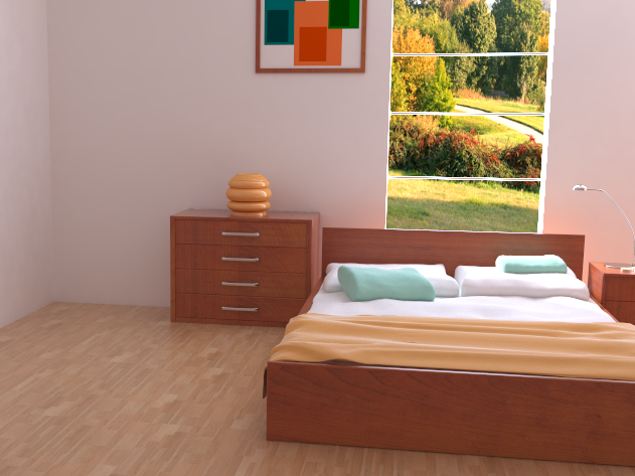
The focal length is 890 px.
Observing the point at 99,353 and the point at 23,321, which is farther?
the point at 23,321

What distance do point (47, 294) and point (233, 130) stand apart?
157 cm

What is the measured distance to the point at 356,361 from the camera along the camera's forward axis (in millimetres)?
3204

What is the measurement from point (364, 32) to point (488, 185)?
98.4 inches

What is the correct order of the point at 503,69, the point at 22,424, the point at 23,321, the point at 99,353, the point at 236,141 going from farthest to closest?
the point at 503,69, the point at 236,141, the point at 23,321, the point at 99,353, the point at 22,424

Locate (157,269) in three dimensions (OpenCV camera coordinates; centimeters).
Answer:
(-100, 19, 552)

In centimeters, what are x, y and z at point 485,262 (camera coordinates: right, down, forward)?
(93, 14, 505)

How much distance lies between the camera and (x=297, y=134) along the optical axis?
17.5 ft

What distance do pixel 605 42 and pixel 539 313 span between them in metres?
1.79

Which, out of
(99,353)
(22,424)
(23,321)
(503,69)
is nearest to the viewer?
(22,424)

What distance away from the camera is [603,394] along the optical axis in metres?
3.10

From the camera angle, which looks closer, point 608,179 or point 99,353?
point 99,353

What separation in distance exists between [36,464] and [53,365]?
4.09 ft

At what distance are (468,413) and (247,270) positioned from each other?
7.02 feet

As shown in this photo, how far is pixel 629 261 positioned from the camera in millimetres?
5221

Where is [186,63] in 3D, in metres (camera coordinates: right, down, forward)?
(-0.79, -1.04, 5.34)

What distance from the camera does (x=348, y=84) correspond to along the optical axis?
526 cm

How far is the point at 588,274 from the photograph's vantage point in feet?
17.2

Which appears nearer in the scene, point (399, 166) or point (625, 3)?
point (625, 3)

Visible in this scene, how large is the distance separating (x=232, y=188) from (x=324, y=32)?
105cm

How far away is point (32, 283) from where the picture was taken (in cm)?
527

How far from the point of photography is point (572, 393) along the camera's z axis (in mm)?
3111

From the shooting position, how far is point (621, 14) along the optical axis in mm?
5061
